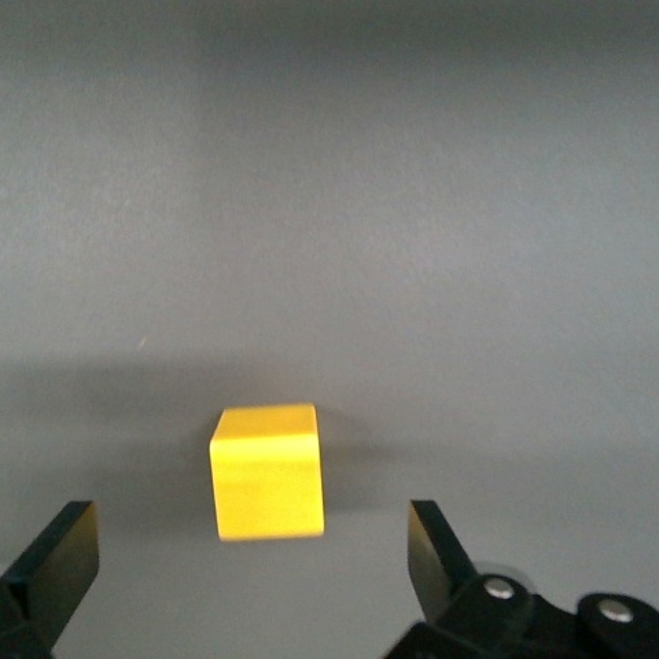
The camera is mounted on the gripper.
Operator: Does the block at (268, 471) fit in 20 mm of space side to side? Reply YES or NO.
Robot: NO
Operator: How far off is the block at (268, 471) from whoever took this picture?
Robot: 242 mm
